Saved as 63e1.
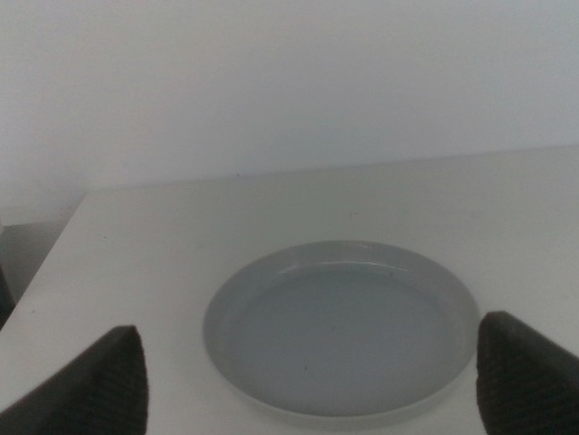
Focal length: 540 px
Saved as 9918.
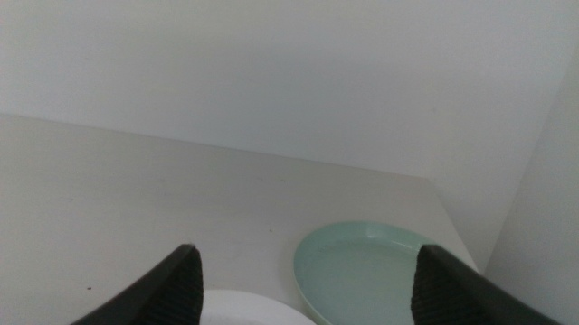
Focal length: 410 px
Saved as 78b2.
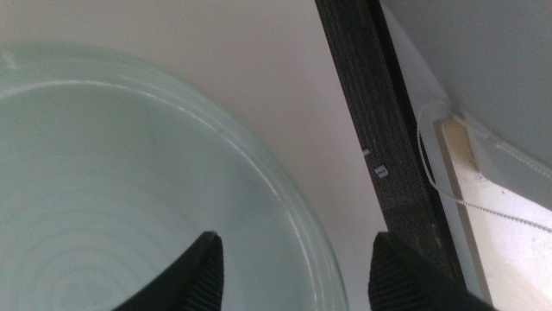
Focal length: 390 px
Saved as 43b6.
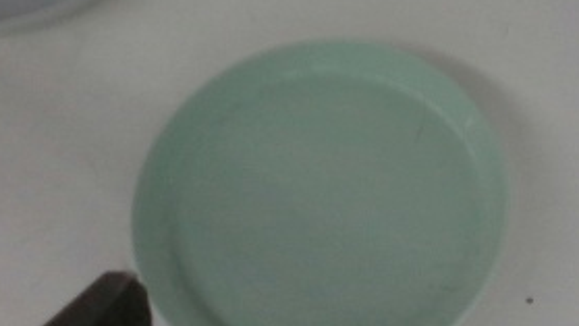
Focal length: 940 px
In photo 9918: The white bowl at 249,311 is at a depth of 32.6 centimetres.
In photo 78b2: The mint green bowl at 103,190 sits 14.3 centimetres from the camera.
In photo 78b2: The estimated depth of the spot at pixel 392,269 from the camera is 9.9 centimetres.
